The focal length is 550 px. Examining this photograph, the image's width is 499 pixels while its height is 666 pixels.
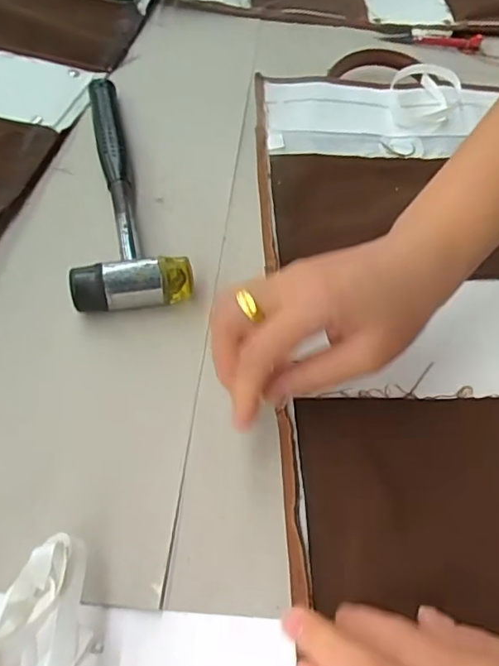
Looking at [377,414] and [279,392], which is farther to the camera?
[377,414]

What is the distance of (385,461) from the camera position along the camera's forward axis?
28.7 cm

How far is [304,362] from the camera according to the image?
0.859ft

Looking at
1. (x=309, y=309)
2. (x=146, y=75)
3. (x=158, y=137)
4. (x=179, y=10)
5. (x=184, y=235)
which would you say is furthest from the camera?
(x=179, y=10)

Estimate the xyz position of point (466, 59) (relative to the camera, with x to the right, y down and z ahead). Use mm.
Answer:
(217, -274, 553)

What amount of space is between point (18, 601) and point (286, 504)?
0.400ft

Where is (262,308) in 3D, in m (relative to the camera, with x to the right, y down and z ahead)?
(0.006, -0.011, 0.253)

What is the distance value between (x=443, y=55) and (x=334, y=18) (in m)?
0.116

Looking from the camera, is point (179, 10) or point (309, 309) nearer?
point (309, 309)

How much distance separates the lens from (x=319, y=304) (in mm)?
240

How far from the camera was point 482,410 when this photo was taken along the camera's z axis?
1.019 ft

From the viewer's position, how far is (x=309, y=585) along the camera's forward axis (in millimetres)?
248

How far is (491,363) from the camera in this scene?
0.331 meters

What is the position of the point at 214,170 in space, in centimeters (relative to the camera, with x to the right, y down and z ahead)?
(-2.6, -12.2, 41.7)

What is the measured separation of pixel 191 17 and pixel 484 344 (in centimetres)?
43.7

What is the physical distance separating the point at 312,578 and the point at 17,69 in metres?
0.464

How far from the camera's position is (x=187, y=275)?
1.094 ft

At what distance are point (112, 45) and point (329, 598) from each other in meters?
0.482

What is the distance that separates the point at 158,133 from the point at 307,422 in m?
0.264

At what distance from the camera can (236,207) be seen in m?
0.398

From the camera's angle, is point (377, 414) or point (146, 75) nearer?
point (377, 414)

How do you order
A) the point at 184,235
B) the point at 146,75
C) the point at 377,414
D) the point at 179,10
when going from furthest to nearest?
the point at 179,10 → the point at 146,75 → the point at 184,235 → the point at 377,414

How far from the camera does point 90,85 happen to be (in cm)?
45.2
